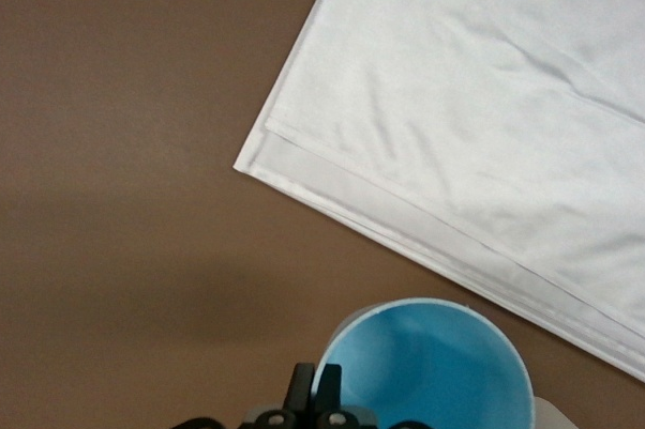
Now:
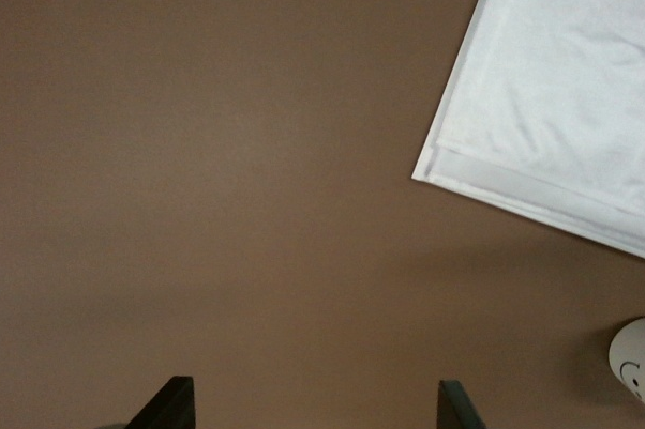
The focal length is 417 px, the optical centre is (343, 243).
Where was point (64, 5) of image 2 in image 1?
out of view
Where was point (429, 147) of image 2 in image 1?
[258, 130]
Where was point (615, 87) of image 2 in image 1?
[494, 94]
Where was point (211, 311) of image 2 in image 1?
out of view
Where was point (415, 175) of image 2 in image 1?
[237, 165]
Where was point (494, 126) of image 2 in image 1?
[344, 117]
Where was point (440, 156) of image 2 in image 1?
[269, 144]
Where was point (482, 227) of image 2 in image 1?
[318, 245]
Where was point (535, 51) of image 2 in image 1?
[404, 31]
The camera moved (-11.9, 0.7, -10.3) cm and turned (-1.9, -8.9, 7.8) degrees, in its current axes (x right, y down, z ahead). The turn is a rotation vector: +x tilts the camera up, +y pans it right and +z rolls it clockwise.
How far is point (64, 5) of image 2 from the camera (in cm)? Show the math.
In image 1: out of view, so can't triangulate
Depth by eye: about 44.3 cm
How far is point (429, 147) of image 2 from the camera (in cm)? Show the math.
In image 1: (258, 130)
Lens distortion: small
Corrected for the turn = (258, 130) rotated by (1.9, 8.9, -7.8) degrees = (308, 126)
Disparity in x = 308 - 429 = -121 px
Pixels from centre = 308 - 343 = -35 px
Depth = (focal length * move right - pixels from centre * move ahead) / disparity = (417 * (-11.9) - (-35) * (-10.3)) / (-121) = (-4962.3 - 360.5) / (-121) = -5322.8 / (-121) = 44.0 cm
